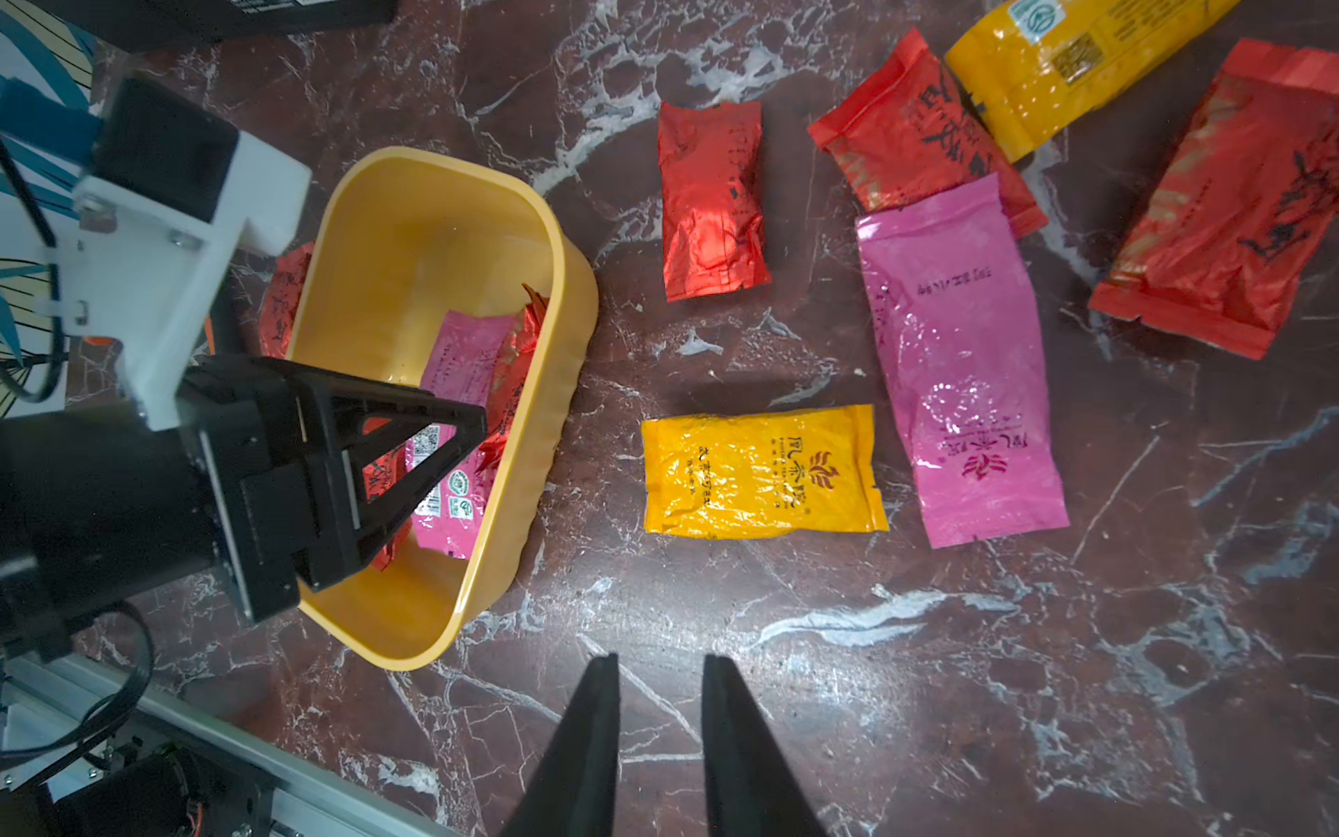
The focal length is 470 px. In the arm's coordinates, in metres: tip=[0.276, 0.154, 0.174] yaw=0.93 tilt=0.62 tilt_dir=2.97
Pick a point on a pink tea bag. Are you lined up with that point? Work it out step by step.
Pink tea bag: pixel (946, 277)
Spot straight below the gripper: (755, 540)
Offset right in the picture ≈ 0.082 m
Offset up in the picture ≈ 0.110 m
Picture right, in the arm's axes = (cos(yaw), sin(yaw)) = (cos(0.93), sin(0.93)) = (0.598, 0.802)
Picture up, in the arm's axes = (-sin(yaw), cos(yaw)) = (-0.802, 0.598)
Move = offset right * picture right + offset up * picture up = 0.082 * (0.598, 0.802) + 0.110 * (-0.802, 0.598) = (-0.039, 0.132) m
New position = tip + move = (0.276, 0.154) + (-0.039, 0.132) = (0.237, 0.286) m
Distance to move = sqrt((-0.039)^2 + 0.132^2) = 0.138 m
Lined up (within 0.02 m)? 0.138 >= 0.02, so no
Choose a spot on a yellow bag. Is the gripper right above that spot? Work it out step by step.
Yellow bag: pixel (769, 475)
Spot straight below the gripper: (755, 540)
Offset right in the picture ≈ 0.011 m
Offset up in the picture ≈ 0.033 m
Picture right, in the arm's axes = (cos(yaw), sin(yaw)) = (cos(0.93), sin(0.93)) = (0.598, 0.802)
Picture up, in the arm's axes = (-sin(yaw), cos(yaw)) = (-0.802, 0.598)
Move = offset right * picture right + offset up * picture up = 0.011 * (0.598, 0.802) + 0.033 * (-0.802, 0.598) = (-0.020, 0.029) m
New position = tip + move = (0.276, 0.154) + (-0.020, 0.029) = (0.256, 0.183) m
Distance to move = sqrt((-0.020)^2 + 0.029^2) = 0.035 m
Lined up (within 0.02 m)? 0.035 >= 0.02, so no
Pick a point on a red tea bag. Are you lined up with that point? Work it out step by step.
Red tea bag: pixel (708, 141)
Spot straight below the gripper: (755, 540)
Offset right in the picture ≈ -0.017 m
Offset up in the picture ≈ 0.188 m
Picture right, in the arm's axes = (cos(yaw), sin(yaw)) = (cos(0.93), sin(0.93)) = (0.598, 0.802)
Picture up, in the arm's axes = (-sin(yaw), cos(yaw)) = (-0.802, 0.598)
Move = offset right * picture right + offset up * picture up = -0.017 * (0.598, 0.802) + 0.188 * (-0.802, 0.598) = (-0.161, 0.099) m
New position = tip + move = (0.276, 0.154) + (-0.161, 0.099) = (0.115, 0.253) m
Distance to move = sqrt((-0.161)^2 + 0.099^2) = 0.189 m
Lined up (within 0.02 m)? 0.189 >= 0.02, so no
